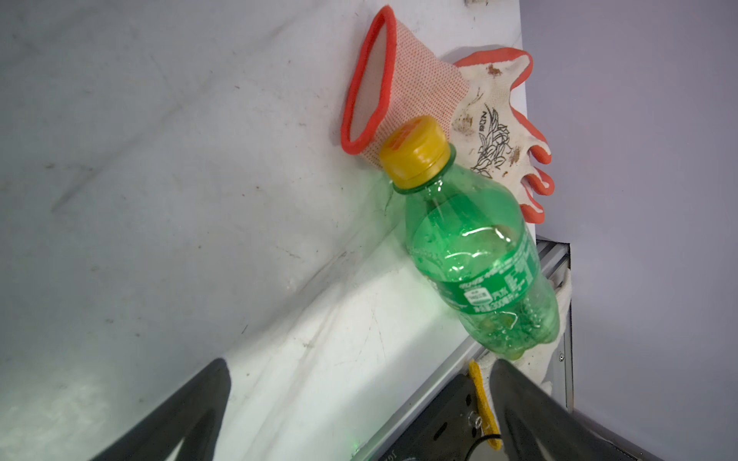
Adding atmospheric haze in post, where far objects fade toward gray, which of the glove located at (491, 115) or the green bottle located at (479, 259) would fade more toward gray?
the glove
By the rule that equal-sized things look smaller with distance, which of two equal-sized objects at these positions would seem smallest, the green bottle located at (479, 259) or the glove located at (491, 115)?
the glove
